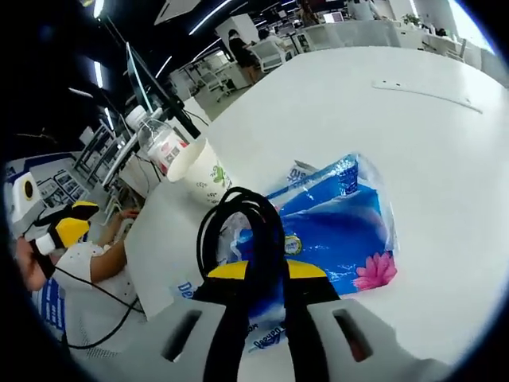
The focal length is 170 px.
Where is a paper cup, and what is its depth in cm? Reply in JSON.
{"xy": [196, 167], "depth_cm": 17.5}
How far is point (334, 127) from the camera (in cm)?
22.7
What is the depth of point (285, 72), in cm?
55.3
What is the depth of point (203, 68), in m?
3.883
